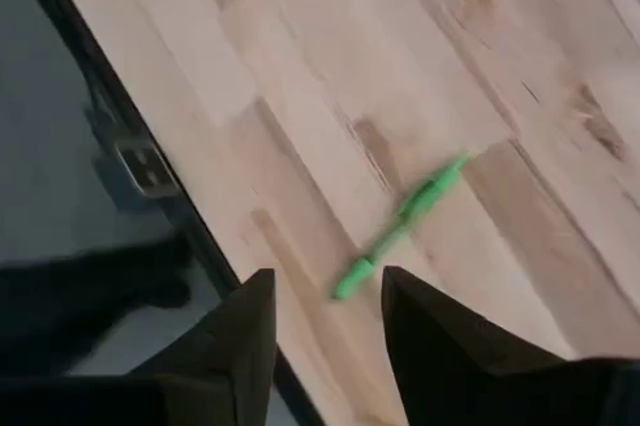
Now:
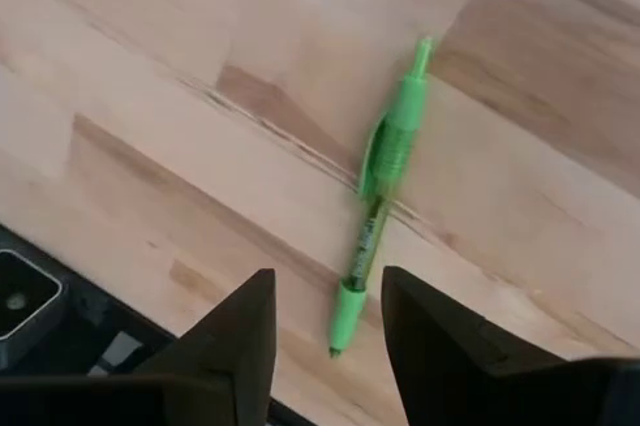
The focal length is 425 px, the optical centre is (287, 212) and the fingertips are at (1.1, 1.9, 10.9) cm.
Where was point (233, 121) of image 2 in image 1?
[352, 145]
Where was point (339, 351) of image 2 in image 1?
[338, 299]
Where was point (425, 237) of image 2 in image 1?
[418, 252]
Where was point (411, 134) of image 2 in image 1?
[440, 193]
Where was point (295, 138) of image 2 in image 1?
[379, 169]
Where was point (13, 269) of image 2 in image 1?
[155, 160]
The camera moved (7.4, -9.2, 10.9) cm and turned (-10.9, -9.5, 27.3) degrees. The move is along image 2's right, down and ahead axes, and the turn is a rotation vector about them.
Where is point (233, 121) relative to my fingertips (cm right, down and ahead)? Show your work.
Match in image 1: (352, 145)
Lens distortion: small
Corrected for the turn = (352, 145) rotated by (10.9, 9.5, -27.3) degrees = (368, 15)
Disparity in x = 368 - 233 = 135 px
Pixels from centre = 368 - 287 = 81 px
Depth = (focal length * move right - pixels from centre * move ahead) / disparity = (425 * 7.4 - 81 * 10.9) / 135 = (3145 - 882.9) / 135 = 2262.1 / 135 = 16.8 cm
Right of the camera = (x - centre x) * depth / focal length = (233 - 287) * 16.8 / 425 = -2.1 cm
Down from the camera = (y - centre y) * depth / focal length = (121 - 212) * 16.8 / 425 = -3.6 cm
From the fingertips = (right, down, depth) - fingertips = (-2.1, -3.6, 16.8) - (1.1, 1.9, 10.9) = (-3.2, -5.5, 5.9) cm
Would the fingertips close on that exact spot? no
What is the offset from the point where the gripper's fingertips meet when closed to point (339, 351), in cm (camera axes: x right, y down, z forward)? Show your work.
Match in image 1: (338, 299)
Lens distortion: small
Corrected for the turn = (338, 299) rotated by (10.9, 9.5, -27.3) degrees = (424, 171)
Disparity in y = 171 - 351 = -180 px
Pixels from centre = 171 - 212 = -41 px
Depth = (focal length * move down - pixels from centre * move ahead) / disparity = (425 * (-9.2) - (-41) * 10.9) / (-180) = (-3910 - (-446.9)) / (-180) = -3463.1 / (-180) = 19.2 cm
Right of the camera = (x - centre x) * depth / focal length = (339 - 287) * 19.2 / 425 = 2.3 cm
Down from the camera = (y - centre y) * depth / focal length = (351 - 212) * 19.2 / 425 = 6.3 cm
From the fingertips = (right, down, depth) - fingertips = (2.3, 6.3, 19.2) - (1.1, 1.9, 10.9) = (1.2, 4.4, 8.3) cm
Would the fingertips close on that exact spot? no
